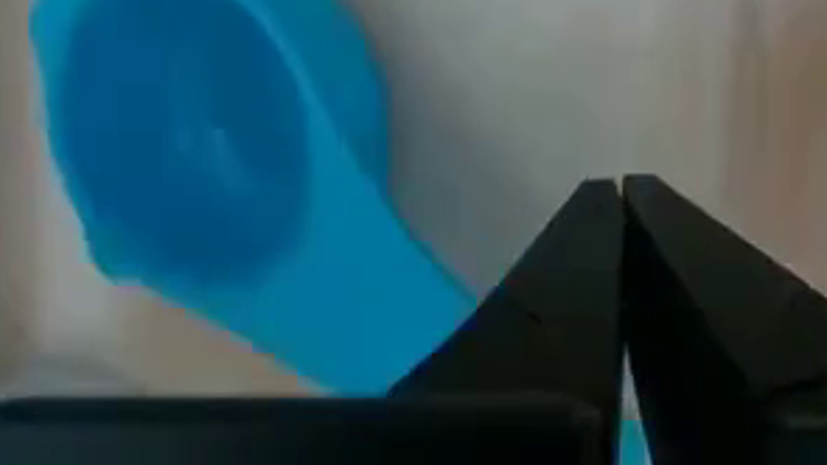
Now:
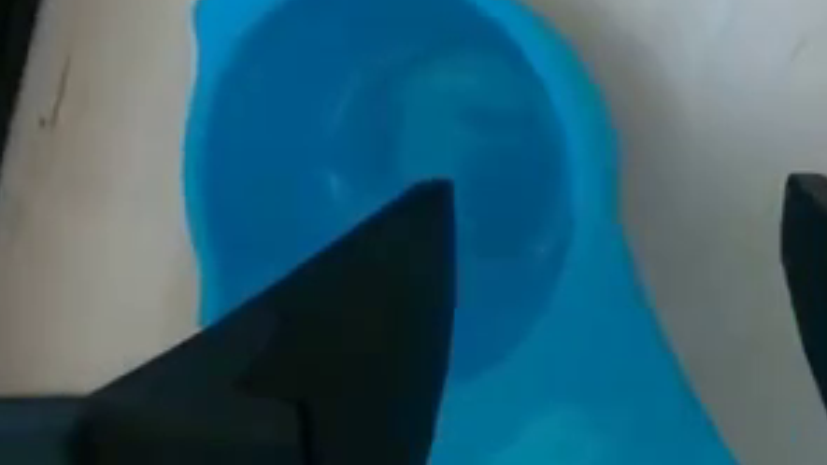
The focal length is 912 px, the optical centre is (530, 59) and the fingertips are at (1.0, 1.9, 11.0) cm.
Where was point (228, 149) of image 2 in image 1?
[83, 127]
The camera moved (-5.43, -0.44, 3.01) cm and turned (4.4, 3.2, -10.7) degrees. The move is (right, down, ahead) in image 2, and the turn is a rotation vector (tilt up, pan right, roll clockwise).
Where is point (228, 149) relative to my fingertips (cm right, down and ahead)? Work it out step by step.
Same point in image 1: (83, 127)
Lens distortion: small
Corrected for the turn = (83, 127) rotated by (-4.4, -3.2, 10.7) degrees = (4, 108)
Parallax in x = 4 - 228 = -224 px
Pixels from centre = 4 - 530 = -526 px
Depth = (focal length × move right - pixels from centre × move ahead) / parallax = (912 × (-5.43) - (-526) × 3.01) / (-224) = (-4952.16 - (-1583.26)) / (-224) = -3368.9 / (-224) = 15.0 cm
Right of the camera = (x - centre x) × depth / focal length = (228 - 530) × 15.0 / 912 = -5.0 cm
Down from the camera = (y - centre y) × depth / focal length = (149 - 59) × 15.0 / 912 = 1.5 cm
From the fingertips = (right, down, depth) - fingertips = (-5.0, 1.5, 15.0) - (1.0, 1.9, 11.0) = (-6.0, -0.4, 4.0) cm
Would closing now pinch that exact spot? no
